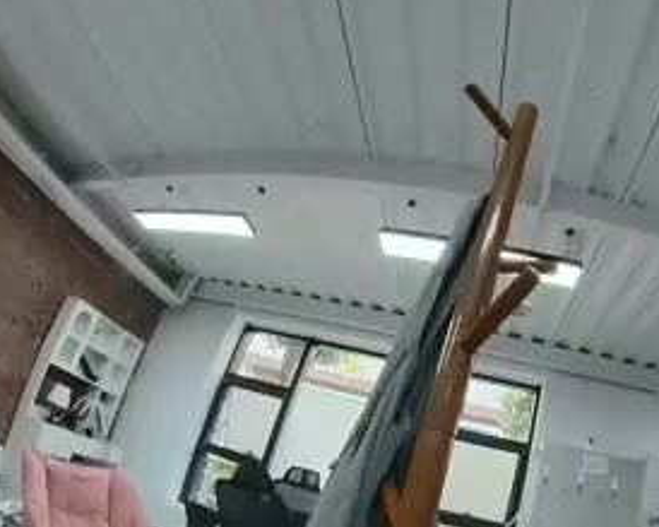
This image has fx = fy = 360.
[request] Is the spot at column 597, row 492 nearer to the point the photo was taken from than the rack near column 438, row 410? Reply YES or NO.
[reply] NO.
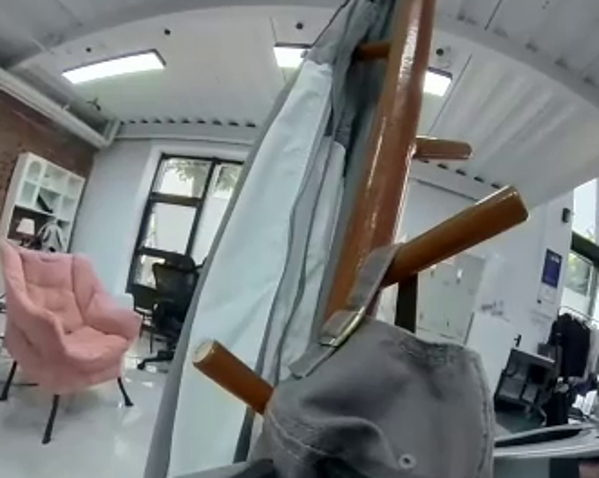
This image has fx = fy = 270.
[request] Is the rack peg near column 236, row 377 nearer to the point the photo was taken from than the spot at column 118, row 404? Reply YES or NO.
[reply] YES.
